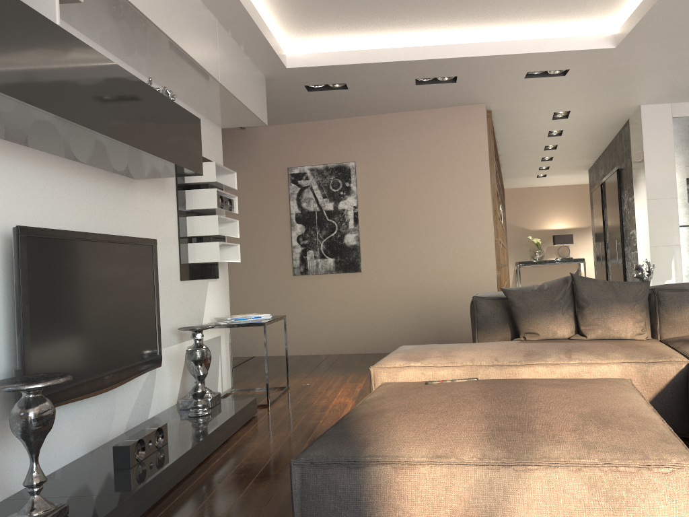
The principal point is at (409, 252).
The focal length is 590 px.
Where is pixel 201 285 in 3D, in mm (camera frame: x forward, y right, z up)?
(4220, -1484, -236)

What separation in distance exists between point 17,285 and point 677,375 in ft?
9.09

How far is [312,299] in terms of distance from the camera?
6336 mm

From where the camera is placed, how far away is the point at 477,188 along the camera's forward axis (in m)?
6.03

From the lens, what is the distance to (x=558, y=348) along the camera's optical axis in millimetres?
3055

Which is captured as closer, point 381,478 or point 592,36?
point 381,478

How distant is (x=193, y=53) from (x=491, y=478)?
9.26 ft

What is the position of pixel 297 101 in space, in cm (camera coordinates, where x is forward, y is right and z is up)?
(561, -106, 143)

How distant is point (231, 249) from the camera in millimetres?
4429

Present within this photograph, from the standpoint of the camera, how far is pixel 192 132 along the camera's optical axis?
3203mm

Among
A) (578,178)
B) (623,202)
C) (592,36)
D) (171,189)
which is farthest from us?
(578,178)

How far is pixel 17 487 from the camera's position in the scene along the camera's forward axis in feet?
7.40

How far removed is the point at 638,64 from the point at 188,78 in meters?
3.65

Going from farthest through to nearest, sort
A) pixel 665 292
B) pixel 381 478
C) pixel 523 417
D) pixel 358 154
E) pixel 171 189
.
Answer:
pixel 358 154 → pixel 171 189 → pixel 665 292 → pixel 523 417 → pixel 381 478

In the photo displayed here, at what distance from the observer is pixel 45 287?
2.27 m

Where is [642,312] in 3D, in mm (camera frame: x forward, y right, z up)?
(3352, 1321, -340)

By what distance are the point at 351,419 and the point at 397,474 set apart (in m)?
0.42

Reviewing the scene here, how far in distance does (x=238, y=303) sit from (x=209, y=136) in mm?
2446

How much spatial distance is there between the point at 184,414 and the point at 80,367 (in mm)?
1022

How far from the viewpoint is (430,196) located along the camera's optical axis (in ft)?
20.1

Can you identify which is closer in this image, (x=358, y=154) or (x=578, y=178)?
(x=358, y=154)

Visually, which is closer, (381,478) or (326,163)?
(381,478)

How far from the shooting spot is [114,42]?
3.00m
